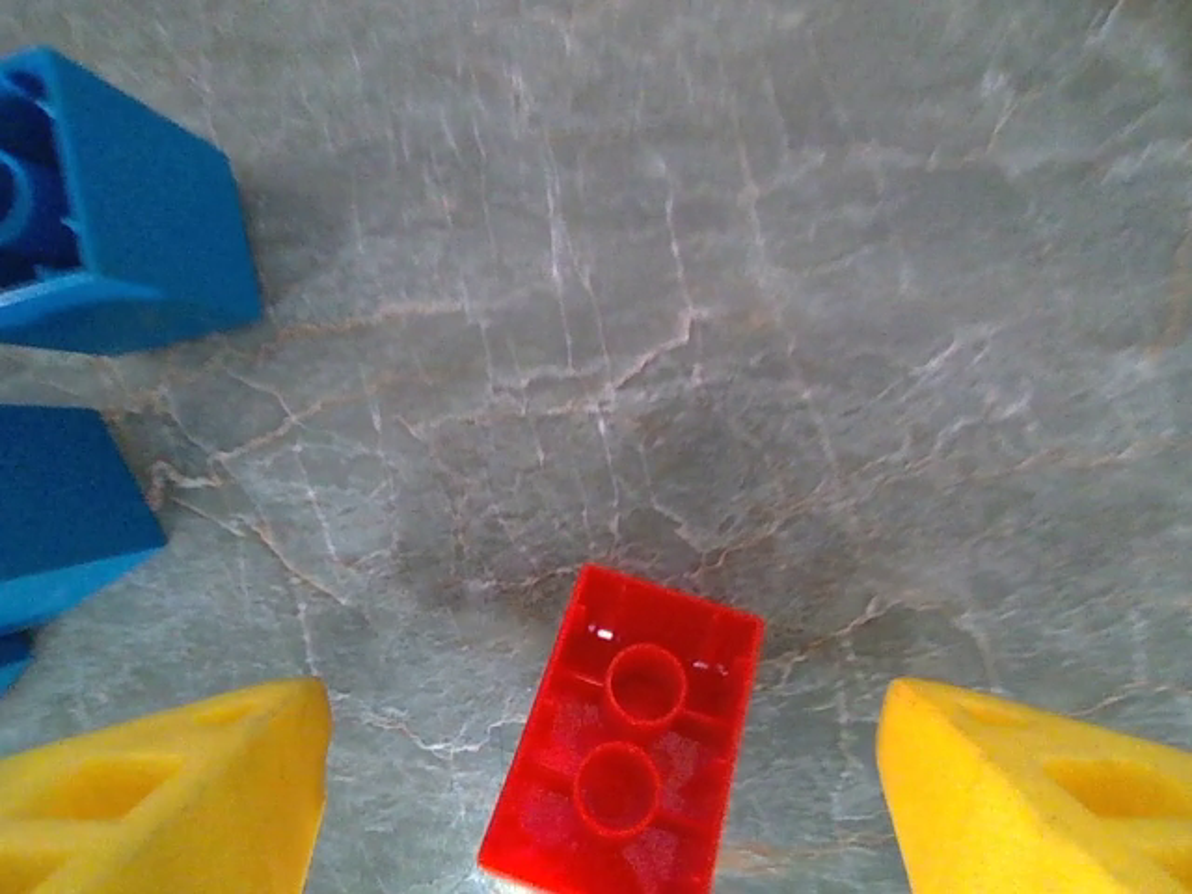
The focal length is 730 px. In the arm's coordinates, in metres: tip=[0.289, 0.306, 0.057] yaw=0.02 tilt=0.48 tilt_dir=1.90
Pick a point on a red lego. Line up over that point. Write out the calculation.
Red lego: pixel (615, 799)
Spot straight below the gripper: (627, 667)
Gap right in the image ≈ -0.001 m
Gap up in the image ≈ -0.019 m
Image right, in the arm's axes = (cos(yaw), sin(yaw)) = (cos(0.02), sin(0.02)) = (1.000, 0.020)
Image up, in the arm's axes = (-sin(yaw), cos(yaw)) = (-0.020, 1.000)
Move = gap right · image right + gap up · image up = -0.001 · (1.000, 0.020) + (-0.019) · (-0.020, 1.000) = (-0.001, -0.019) m
New position = tip + move = (0.289, 0.306) + (-0.001, -0.019) = (0.288, 0.287) m
Length of the move = √((-0.001)² + (-0.019)²) = 0.019 m
Lined up before the move (within 0.02 m)? 0.019 < 0.02, so yes
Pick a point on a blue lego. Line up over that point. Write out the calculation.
Blue lego: pixel (125, 256)
Spot straight below the gripper: (627, 667)
Gap right in the image ≈ -0.068 m
Gap up in the image ≈ 0.061 m
Image right, in the arm's axes = (cos(yaw), sin(yaw)) = (cos(0.02), sin(0.02)) = (1.000, 0.020)
Image up, in the arm's axes = (-sin(yaw), cos(yaw)) = (-0.020, 1.000)
Move = gap right · image right + gap up · image up = -0.068 · (1.000, 0.020) + 0.061 · (-0.020, 1.000) = (-0.069, 0.060) m
New position = tip + move = (0.289, 0.306) + (-0.069, 0.060) = (0.220, 0.366) m
Length of the move = √((-0.069)² + 0.060²) = 0.091 m
Lined up before the move (within 0.02 m)? 0.091 ≥ 0.02, so no
